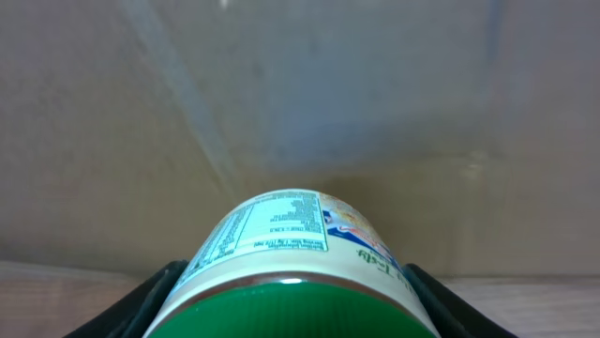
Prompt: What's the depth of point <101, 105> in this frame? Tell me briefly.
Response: Estimated at 17.0 cm.

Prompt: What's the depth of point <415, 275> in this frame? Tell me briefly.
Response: Estimated at 8.2 cm.

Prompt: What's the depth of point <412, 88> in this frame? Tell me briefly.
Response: Estimated at 13.5 cm.

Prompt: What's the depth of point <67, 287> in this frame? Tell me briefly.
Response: Estimated at 31.3 cm.

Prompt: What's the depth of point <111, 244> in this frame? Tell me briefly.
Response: Estimated at 29.3 cm.

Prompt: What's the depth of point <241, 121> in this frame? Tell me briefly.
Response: Estimated at 16.2 cm.

